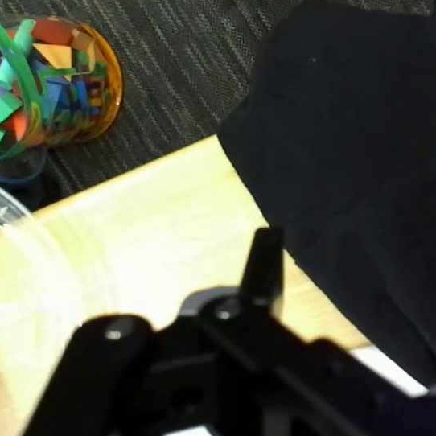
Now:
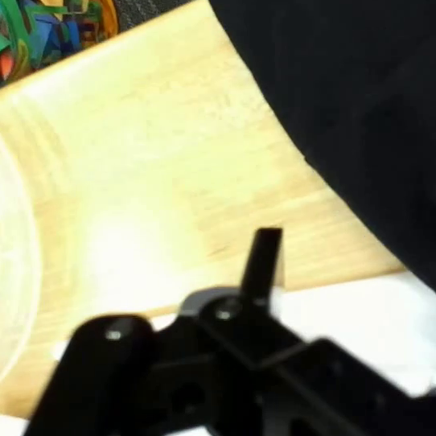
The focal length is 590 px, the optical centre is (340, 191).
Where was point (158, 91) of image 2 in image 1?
[181, 207]
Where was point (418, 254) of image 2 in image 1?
[384, 335]
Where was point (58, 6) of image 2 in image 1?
[67, 67]
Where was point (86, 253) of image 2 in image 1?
hidden
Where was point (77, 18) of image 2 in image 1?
[85, 78]
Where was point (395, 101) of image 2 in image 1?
[361, 223]
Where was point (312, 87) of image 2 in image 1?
[300, 209]
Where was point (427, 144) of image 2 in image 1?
[386, 255]
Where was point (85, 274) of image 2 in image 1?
hidden
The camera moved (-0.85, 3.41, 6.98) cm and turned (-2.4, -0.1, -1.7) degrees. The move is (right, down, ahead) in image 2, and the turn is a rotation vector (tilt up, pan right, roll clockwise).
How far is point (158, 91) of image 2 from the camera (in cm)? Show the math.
In image 1: (181, 207)
Lens distortion: small
With the camera's turn undone = (181, 207) rotated by (2.4, 0.1, 1.7) degrees = (182, 178)
Parallax in y = 178 − 91 = 87 px
Pixels from centre = 178 − 191 = -13 px
Depth = (focal length × move down − pixels from centre × move ahead) / parallax = (590 × 3.41 − (-13) × 6.98) / 87 = (2011.9 − (-90.74)) / 87 = 2102.64 / 87 = 24.2 cm
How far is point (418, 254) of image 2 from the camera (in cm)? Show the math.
In image 1: (384, 335)
Lens distortion: small
With the camera's turn undone = (384, 335) rotated by (2.4, 0.1, 1.7) degrees = (381, 310)
Parallax in y = 310 − 254 = 56 px
Pixels from centre = 310 − 191 = 119 px
Depth = (focal length × move down − pixels from centre × move ahead) / parallax = (590 × 3.41 − 119 × 6.98) / 56 = (2011.9 − 830.62) / 56 = 1181.28 / 56 = 21.1 cm
